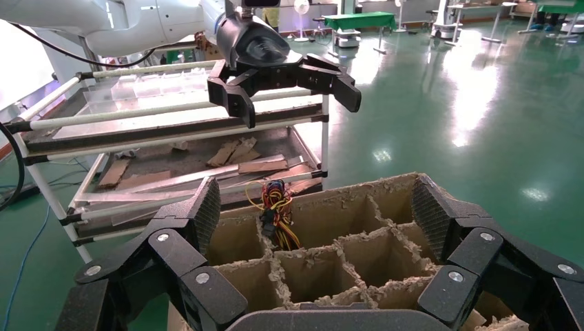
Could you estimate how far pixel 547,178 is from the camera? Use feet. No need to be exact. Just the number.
7
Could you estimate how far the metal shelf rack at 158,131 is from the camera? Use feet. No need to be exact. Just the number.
4
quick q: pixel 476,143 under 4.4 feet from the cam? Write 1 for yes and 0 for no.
0
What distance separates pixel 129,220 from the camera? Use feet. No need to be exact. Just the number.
4
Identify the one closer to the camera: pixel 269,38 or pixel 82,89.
pixel 269,38
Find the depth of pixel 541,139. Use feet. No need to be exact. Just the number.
9
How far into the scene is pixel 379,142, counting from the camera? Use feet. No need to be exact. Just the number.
9
